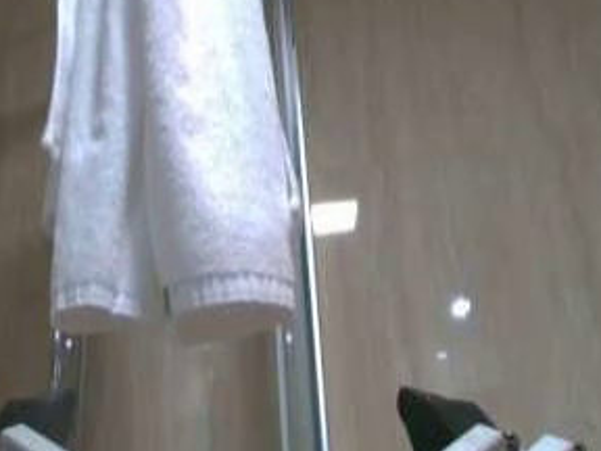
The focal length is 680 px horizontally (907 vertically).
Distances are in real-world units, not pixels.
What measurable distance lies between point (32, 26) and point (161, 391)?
0.744m

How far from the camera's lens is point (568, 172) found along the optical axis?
141.0cm

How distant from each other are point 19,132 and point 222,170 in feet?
3.620

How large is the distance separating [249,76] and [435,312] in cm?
85.4

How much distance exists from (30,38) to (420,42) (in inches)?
35.01

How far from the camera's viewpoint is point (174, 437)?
123.8 cm

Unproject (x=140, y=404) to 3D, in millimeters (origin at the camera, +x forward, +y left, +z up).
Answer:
(1256, 301, -250)

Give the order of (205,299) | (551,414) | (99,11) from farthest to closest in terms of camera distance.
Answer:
(551,414)
(99,11)
(205,299)

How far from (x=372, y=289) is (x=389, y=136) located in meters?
0.255

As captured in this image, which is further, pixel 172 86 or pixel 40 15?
pixel 40 15

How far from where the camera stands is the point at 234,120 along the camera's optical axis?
0.517 meters

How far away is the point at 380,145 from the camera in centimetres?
142.9

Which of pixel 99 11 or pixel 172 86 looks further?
pixel 99 11

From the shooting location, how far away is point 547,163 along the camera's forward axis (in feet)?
4.641

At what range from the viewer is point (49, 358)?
4.141ft

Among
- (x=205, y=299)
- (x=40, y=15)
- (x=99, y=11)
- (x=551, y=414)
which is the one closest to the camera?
(x=205, y=299)

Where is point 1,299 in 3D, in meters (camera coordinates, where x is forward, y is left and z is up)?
(1.311, 0.606, -0.114)

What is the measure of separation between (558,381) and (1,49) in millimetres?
1279

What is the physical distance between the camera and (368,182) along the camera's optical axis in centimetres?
140.1

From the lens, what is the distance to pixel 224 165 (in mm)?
501

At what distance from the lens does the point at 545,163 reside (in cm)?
141.5

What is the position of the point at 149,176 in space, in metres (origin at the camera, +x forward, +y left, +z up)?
(0.508, 0.116, 0.028)

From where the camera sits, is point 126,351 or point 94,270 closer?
point 94,270
